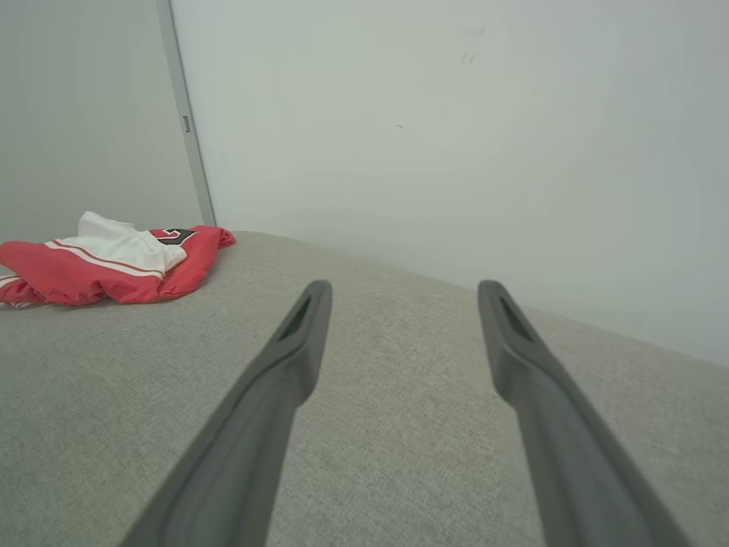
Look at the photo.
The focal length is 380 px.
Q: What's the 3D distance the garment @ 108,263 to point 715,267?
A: 0.687 metres.
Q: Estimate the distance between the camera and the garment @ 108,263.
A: 0.431 metres.
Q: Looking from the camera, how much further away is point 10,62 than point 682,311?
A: 0.250 metres.
